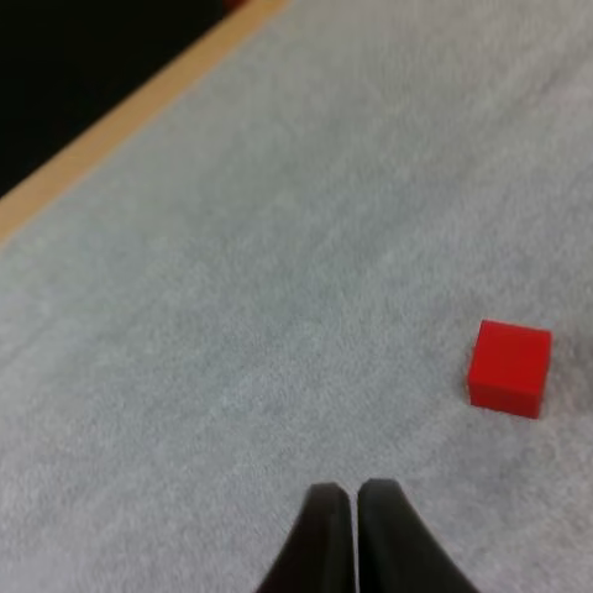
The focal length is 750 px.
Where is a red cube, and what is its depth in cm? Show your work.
Pixel: (508, 370)
Edges: (500, 411), (516, 327)
Span in pixels = sqrt((516 - 500)**2 + (411 - 327)**2) = 86 px
Actual span ~ 5.1 cm
Depth = focal length * actual span / span in pixels = 750 * 5.1 / 86 = 44.5 cm
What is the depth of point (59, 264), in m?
0.563
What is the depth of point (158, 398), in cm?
49.5
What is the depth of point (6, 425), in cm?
51.3
